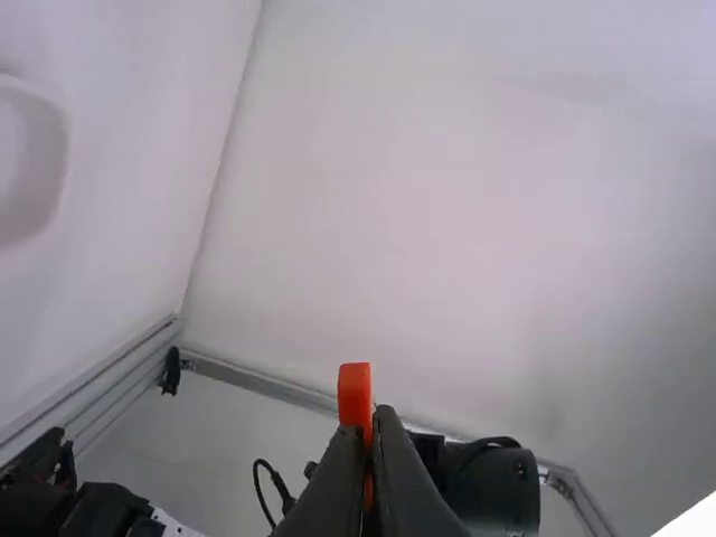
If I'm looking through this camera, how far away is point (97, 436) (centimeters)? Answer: about 68.0cm
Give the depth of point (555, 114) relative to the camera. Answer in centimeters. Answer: about 89.1cm
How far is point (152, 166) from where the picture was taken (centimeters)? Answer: about 64.7cm
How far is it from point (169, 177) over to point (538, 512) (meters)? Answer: about 0.692m
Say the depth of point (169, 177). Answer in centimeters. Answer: about 71.4cm
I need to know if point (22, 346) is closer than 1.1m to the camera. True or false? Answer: true
